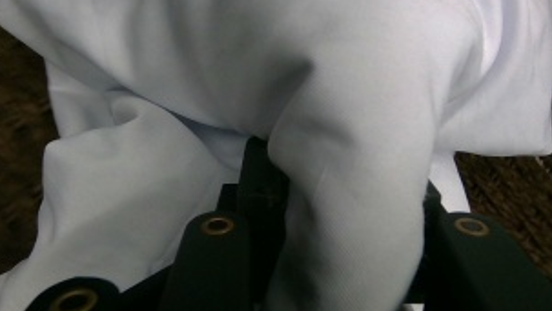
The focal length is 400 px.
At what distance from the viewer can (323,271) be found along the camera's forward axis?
6.6 cm

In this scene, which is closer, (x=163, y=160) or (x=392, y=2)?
(x=392, y=2)

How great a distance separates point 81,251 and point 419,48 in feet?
0.307

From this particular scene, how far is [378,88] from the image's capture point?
0.065 metres

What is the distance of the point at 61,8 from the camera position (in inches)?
3.95

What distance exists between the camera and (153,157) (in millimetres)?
114

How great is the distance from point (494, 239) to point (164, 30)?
0.085 meters

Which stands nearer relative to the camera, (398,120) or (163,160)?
(398,120)

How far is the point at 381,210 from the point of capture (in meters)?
0.064

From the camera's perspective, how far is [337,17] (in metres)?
0.069

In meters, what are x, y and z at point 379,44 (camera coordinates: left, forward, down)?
(-0.018, 0.067, -0.019)

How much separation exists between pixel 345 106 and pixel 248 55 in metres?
0.027

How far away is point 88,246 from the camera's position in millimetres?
104

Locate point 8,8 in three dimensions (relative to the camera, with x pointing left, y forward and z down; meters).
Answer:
(0.070, 0.103, -0.039)

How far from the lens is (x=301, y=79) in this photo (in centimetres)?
7.2

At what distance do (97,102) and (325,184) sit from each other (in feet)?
0.281

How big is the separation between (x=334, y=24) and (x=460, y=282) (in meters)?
0.047

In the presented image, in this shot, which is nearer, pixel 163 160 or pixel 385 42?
pixel 385 42

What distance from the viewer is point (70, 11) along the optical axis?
0.100 metres

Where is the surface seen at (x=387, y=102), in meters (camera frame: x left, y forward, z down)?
(-0.018, 0.065, -0.009)

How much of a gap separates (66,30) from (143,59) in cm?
2.1
